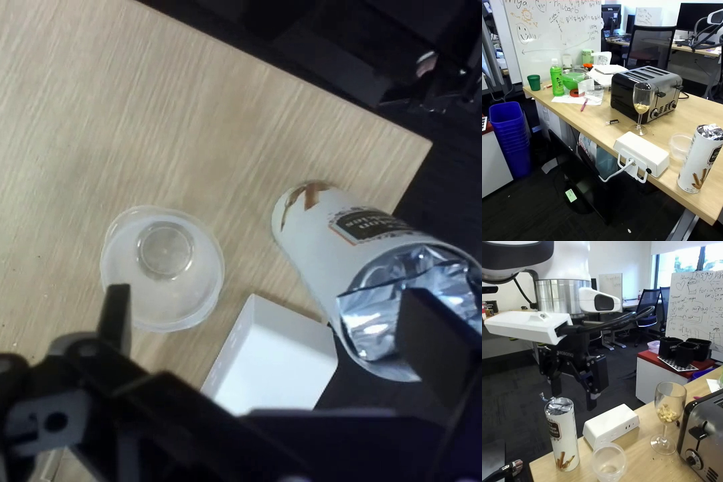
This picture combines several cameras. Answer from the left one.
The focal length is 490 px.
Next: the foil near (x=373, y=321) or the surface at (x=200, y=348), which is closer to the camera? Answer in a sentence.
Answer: The foil near (x=373, y=321) is closer.
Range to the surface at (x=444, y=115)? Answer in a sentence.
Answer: The camera is 1.188 m from the surface at (x=444, y=115).
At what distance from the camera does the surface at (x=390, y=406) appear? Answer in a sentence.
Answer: The surface at (x=390, y=406) sits about 1.362 m away.
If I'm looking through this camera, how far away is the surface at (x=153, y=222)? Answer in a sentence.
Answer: It's 0.419 m away.
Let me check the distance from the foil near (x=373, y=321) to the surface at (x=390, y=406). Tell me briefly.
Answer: Close to 1.239 m.
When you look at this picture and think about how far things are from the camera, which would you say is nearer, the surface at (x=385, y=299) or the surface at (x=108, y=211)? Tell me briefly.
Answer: the surface at (x=385, y=299)
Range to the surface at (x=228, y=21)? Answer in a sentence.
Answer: Its depth is about 1.038 m.
